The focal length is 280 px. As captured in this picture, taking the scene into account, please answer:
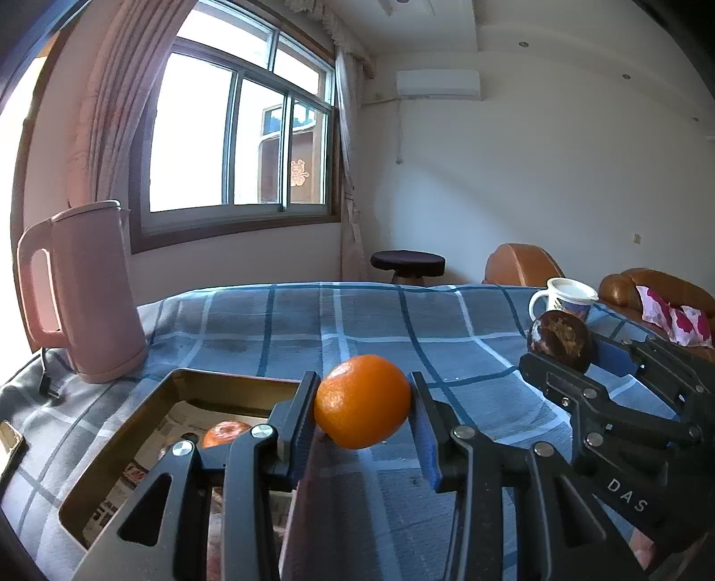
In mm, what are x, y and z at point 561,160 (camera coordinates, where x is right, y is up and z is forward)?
(1832, 1345, 1714)

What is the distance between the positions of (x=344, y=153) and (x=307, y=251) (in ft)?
3.141

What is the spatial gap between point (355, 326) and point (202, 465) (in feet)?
1.105

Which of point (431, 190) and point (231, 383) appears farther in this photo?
point (431, 190)

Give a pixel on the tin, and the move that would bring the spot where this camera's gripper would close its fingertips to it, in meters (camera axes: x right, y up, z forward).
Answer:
[134, 414], offset (-0.177, -0.049, 0.019)

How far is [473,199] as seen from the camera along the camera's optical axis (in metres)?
2.198

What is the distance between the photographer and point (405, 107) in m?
2.105

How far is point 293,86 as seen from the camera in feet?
4.738

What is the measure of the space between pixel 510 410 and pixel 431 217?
2.420 meters

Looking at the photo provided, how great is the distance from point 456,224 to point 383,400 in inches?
99.93

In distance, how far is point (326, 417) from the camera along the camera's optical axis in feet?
0.303

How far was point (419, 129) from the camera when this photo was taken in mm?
2147

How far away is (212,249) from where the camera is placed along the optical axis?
120.7cm

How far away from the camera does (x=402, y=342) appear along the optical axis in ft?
1.243

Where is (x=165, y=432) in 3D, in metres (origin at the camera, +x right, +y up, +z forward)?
(-0.175, -0.112, 0.183)

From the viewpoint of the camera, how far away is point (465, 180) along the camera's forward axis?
2.167 meters

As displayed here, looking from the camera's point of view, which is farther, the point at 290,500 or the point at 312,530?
the point at 290,500

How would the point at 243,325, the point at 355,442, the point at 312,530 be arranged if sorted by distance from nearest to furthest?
1. the point at 355,442
2. the point at 312,530
3. the point at 243,325
